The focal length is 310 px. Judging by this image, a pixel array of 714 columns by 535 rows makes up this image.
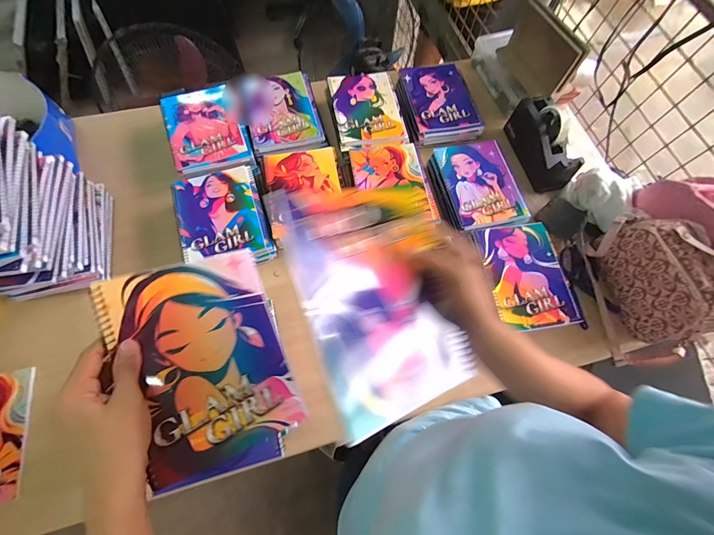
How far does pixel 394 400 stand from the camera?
229mm

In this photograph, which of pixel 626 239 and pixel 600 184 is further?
pixel 600 184

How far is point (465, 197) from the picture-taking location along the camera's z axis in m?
0.66

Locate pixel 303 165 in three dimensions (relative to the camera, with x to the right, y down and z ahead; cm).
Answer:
(-11.5, -22.0, 66.7)

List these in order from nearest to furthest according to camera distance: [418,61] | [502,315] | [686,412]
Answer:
[686,412]
[502,315]
[418,61]

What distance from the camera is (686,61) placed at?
61.2 cm

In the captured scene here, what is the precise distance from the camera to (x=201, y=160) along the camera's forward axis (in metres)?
0.67

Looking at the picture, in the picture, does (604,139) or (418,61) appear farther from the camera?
(418,61)

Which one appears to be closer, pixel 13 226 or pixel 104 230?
pixel 13 226

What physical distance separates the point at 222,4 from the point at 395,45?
1053mm

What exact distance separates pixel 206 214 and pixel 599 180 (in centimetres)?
84.8

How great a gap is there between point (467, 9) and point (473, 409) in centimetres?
137.7

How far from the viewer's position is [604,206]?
68.3 centimetres

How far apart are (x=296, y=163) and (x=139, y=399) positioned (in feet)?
1.75

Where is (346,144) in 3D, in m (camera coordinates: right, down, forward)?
(-0.024, -0.278, 0.703)

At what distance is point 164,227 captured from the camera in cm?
69.0

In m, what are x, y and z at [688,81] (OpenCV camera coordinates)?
(0.712, -0.401, 0.667)

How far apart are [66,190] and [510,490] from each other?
75.9cm

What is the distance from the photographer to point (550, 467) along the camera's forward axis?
0.21 meters

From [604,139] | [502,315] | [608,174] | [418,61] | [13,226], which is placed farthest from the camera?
[418,61]

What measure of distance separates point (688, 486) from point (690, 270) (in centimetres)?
52.8

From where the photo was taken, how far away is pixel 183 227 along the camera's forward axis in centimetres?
60.5

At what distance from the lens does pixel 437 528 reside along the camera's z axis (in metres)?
0.20
